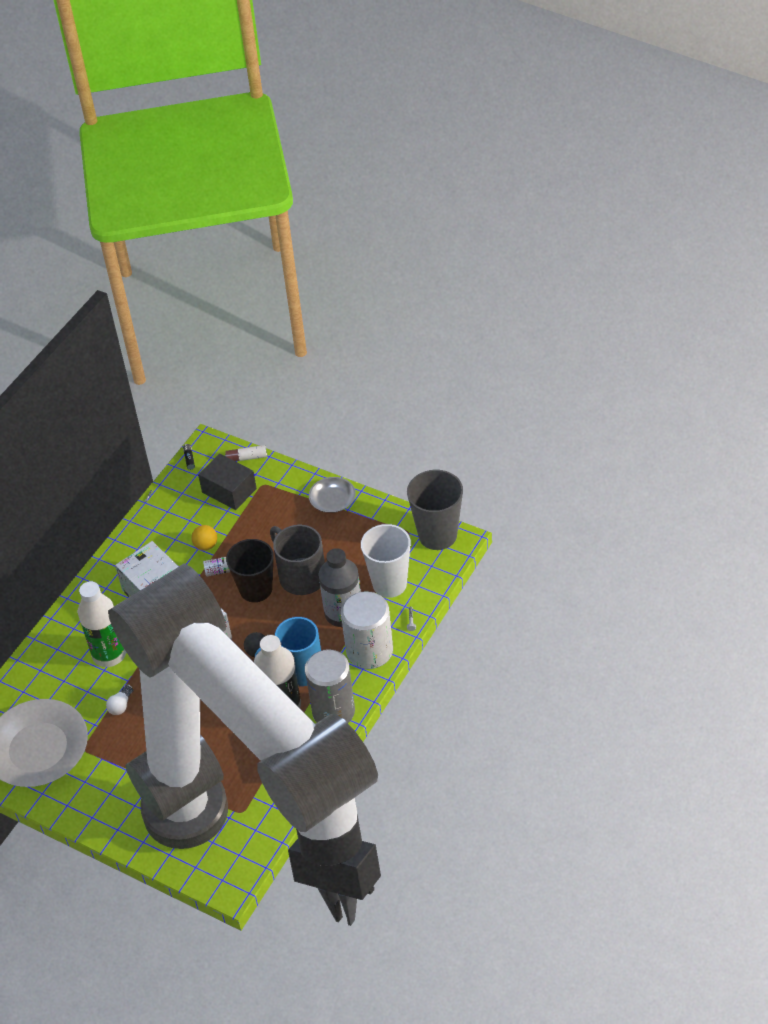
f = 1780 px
1. Estimate depth: the box at pixel x=227, y=481. Use m.
3.00
2. Give the depth of the cup at pixel x=387, y=558 relative to the camera. Use m.
2.89
3. Check which of the bulb at pixel x=119, y=700 and the surface at x=118, y=608 is farther from the camera.
bulb at pixel x=119, y=700
4. Which of the surface at x=514, y=309 and the bowl at pixel x=332, y=494 is at the front, depth-wise?
bowl at pixel x=332, y=494
5. Can you tell me whether the surface at x=210, y=603 or the surface at x=73, y=841 is closer to the camera?
surface at x=210, y=603
6. distance camera the surface at x=180, y=833
Use m.
2.58
7. does the surface at x=112, y=754 exceed 2m in distance from the camera
yes
8. How far apart are the cup at pixel x=387, y=558 and the box at pixel x=227, y=481 in real space, point to point (m)?
0.32
